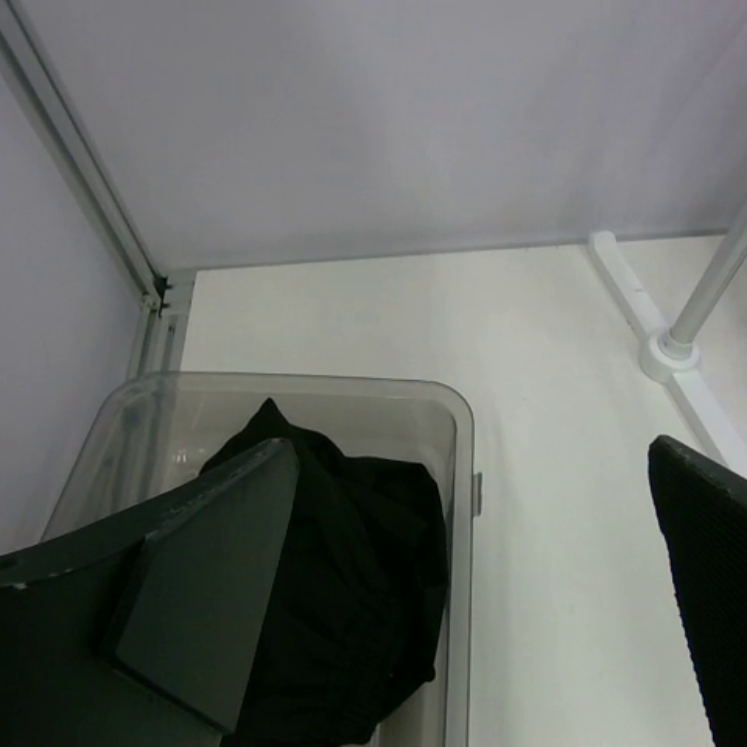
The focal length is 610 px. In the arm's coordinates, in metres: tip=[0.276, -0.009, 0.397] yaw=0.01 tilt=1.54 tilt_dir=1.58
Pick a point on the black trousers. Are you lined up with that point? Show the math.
Black trousers: at (338, 576)
Spot straight below the gripper: (459, 694)
Offset right in the picture: about -0.087 m
Offset up in the picture: about 0.076 m
Picture right, in the arm's axes = (cos(yaw), sin(yaw)) = (cos(0.01), sin(0.01)) = (1.000, 0.010)
Picture up, in the arm's axes = (-sin(yaw), cos(yaw)) = (-0.010, 1.000)
Move = offset right * picture right + offset up * picture up = -0.087 * (1.000, 0.010) + 0.076 * (-0.010, 1.000) = (-0.088, 0.075) m
Target = tip + move = (0.276, -0.009) + (-0.088, 0.075) = (0.188, 0.066) m
Length of the move = sqrt((-0.088)^2 + 0.075^2) = 0.116 m
Lined up (within 0.02 m)? 0.116 >= 0.02, so no
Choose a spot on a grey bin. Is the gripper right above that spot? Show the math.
Grey bin: at (462, 467)
Spot straight below the gripper: (459, 694)
Offset right in the picture: about 0.001 m
Offset up in the picture: about 0.160 m
Picture right, in the arm's axes = (cos(yaw), sin(yaw)) = (cos(0.01), sin(0.01)) = (1.000, 0.010)
Picture up, in the arm's axes = (-sin(yaw), cos(yaw)) = (-0.010, 1.000)
Move = offset right * picture right + offset up * picture up = 0.001 * (1.000, 0.010) + 0.160 * (-0.010, 1.000) = (-0.001, 0.160) m
Target = tip + move = (0.276, -0.009) + (-0.001, 0.160) = (0.275, 0.151) m
Length of the move = sqrt((-0.001)^2 + 0.160^2) = 0.160 m
Lined up (within 0.02 m)? 0.160 >= 0.02, so no
